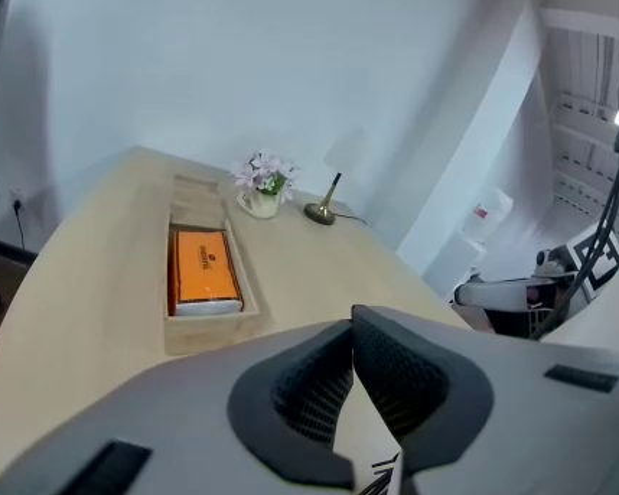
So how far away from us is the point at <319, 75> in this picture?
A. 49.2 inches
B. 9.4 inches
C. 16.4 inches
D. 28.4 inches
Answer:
D
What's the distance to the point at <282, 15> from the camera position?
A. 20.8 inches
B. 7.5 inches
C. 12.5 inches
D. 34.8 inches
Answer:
A
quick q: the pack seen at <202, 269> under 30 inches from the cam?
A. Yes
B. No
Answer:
A
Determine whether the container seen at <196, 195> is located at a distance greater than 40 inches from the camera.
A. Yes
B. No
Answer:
B
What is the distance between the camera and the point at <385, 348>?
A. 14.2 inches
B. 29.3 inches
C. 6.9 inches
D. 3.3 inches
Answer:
D
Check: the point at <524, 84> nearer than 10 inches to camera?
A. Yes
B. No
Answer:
B
